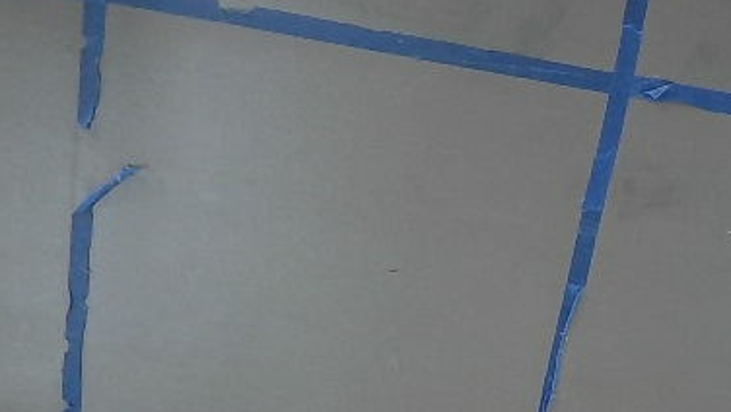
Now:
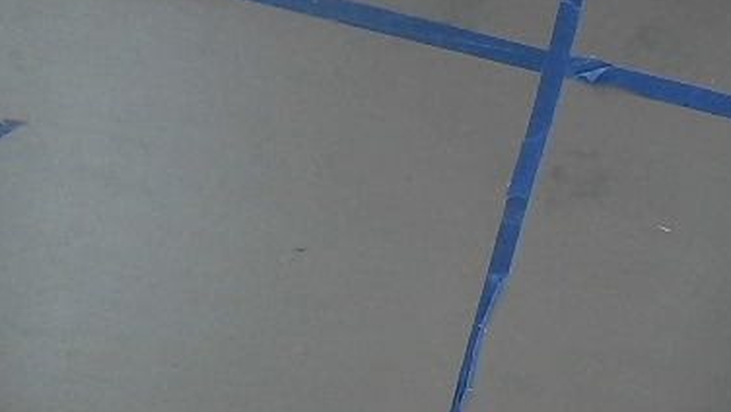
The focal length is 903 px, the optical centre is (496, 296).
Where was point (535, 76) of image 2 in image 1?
[603, 97]
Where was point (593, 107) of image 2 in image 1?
[659, 123]
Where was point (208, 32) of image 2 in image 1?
[306, 75]
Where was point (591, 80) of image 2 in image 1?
[656, 97]
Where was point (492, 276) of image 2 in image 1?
[571, 287]
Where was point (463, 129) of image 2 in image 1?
[539, 150]
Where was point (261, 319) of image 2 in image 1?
[359, 337]
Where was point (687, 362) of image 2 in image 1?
out of view
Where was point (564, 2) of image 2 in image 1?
[627, 28]
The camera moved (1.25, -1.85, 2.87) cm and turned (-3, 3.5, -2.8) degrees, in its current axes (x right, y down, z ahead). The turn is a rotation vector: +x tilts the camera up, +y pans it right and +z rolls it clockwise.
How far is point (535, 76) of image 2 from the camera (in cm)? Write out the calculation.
Same point in image 1: (603, 97)
Lens distortion: small
With the camera's turn undone = (603, 97) rotated by (3, -3.5, 2.8) degrees = (559, 52)
Disparity in x = 559 − 535 = 24 px
Pixels from centre = 559 − 496 = 63 px
Depth = (focal length × move right − pixels from centre × move ahead) ÷ disparity = (903 × 1.25 − 63 × 2.87) ÷ 24 = (1128.75 − 180.81) ÷ 24 = 947.94 ÷ 24 = 39.5 cm
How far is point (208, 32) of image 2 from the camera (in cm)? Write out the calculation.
Same point in image 1: (306, 75)
Lens distortion: small
With the camera's turn undone = (306, 75) rotated by (3, -3.5, 2.8) degrees = (257, 10)
Disparity in x = 257 − 208 = 49 px
Pixels from centre = 257 − 496 = -239 px
Depth = (focal length × move right − pixels from centre × move ahead) ÷ disparity = (903 × 1.25 − (-239) × 2.87) ÷ 49 = (1128.75 − (-685.93)) ÷ 49 = 1814.68 ÷ 49 = 37.0 cm
